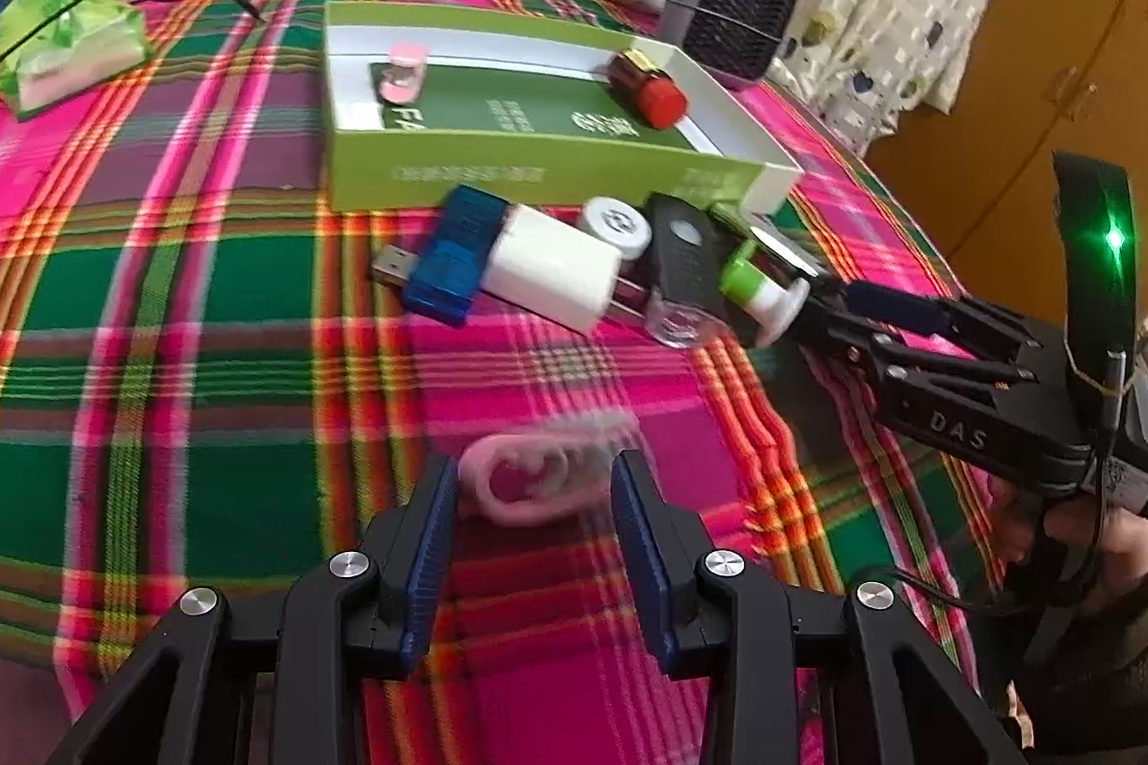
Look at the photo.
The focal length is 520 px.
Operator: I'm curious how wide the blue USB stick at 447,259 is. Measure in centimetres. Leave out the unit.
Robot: 2.2
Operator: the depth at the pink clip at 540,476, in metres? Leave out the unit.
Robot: 0.137
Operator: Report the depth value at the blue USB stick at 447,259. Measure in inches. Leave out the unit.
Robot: 6.2
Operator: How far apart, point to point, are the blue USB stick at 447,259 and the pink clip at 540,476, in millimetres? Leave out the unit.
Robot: 71
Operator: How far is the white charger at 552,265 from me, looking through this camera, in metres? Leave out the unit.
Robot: 0.163
